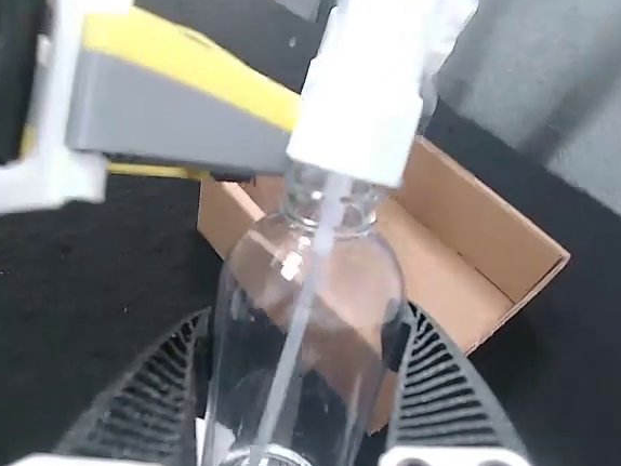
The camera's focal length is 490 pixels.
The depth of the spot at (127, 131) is 0.075 m.
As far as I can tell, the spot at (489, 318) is 0.297 m from the camera.
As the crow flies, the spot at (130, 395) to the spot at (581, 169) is 0.625 m.
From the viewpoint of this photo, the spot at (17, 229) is 0.245 m away.
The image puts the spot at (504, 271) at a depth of 0.307 m.
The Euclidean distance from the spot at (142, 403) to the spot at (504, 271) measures 0.264 m.
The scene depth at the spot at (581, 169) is 0.594 m.
